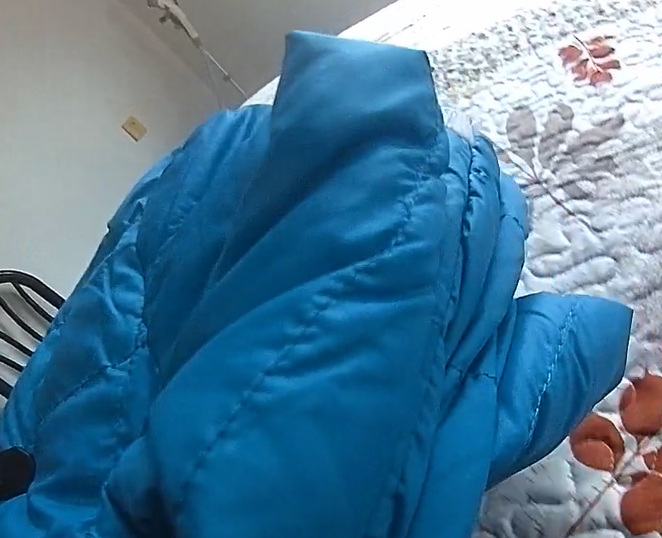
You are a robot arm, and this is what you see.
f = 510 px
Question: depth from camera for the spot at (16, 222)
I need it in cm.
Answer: Approximately 135.8 centimetres.

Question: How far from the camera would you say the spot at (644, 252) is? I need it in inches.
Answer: 8.1 inches, roughly.

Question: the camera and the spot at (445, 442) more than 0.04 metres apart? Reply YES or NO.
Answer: YES

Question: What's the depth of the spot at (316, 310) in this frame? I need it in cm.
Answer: Roughly 8.2 centimetres from the viewpoint.

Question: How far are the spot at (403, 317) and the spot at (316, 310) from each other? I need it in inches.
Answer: Just about 0.6 inches.

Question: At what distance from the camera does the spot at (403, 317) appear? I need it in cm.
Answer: I'd say 8.5 centimetres.

